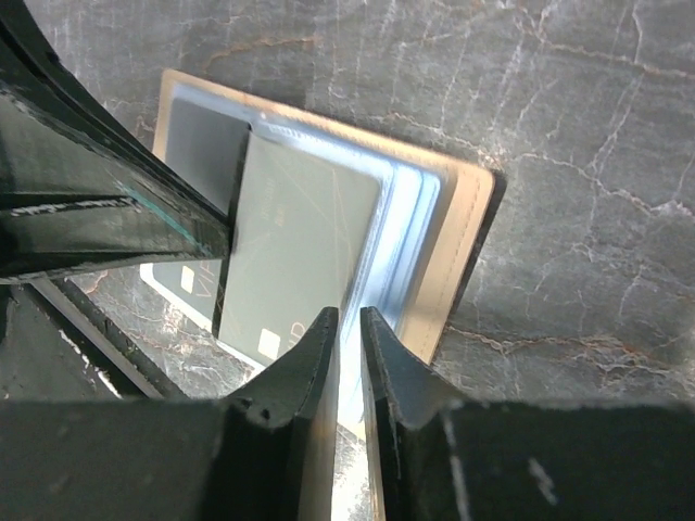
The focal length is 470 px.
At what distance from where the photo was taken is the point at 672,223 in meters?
0.12

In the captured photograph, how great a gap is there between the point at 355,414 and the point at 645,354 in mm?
94

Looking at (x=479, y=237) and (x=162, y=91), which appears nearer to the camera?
(x=479, y=237)

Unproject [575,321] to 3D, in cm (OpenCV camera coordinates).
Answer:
(6.4, 1.7, 13.1)

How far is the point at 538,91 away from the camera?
0.434 feet

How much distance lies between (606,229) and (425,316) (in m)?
0.06

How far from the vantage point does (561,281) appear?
0.433 feet

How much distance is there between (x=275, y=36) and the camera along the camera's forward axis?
0.18 meters

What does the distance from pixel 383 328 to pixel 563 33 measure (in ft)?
0.31

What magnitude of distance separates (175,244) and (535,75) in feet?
0.42

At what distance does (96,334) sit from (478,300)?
239 mm

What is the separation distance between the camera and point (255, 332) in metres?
0.18

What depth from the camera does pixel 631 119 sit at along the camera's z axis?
120mm

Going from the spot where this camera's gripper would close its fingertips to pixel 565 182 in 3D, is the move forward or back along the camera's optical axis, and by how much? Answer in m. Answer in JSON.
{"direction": "back", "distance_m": 0.019}

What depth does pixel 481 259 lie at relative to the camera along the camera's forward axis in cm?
14.5

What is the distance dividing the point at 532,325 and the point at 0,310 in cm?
36.0

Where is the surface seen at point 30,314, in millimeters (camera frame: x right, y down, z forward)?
(-214, 36, 318)

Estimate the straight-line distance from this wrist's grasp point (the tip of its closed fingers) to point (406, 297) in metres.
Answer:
0.02

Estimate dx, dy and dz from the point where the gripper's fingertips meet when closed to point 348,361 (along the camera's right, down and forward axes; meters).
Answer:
(-0.001, 0.018, 0.014)

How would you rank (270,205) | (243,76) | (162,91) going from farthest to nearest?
(162,91) > (243,76) > (270,205)

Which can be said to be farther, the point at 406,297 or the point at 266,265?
the point at 266,265

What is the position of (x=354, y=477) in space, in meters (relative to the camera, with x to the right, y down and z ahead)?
(0.003, 0.082, 0.176)

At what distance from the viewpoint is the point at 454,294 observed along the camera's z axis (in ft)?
0.49

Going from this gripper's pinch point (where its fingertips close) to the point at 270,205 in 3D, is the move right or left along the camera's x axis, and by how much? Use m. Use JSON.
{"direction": "left", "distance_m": 0.029}

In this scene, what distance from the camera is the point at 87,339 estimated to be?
291 millimetres

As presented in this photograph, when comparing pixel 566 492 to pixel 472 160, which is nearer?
pixel 566 492

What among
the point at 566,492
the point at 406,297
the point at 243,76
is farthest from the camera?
the point at 243,76
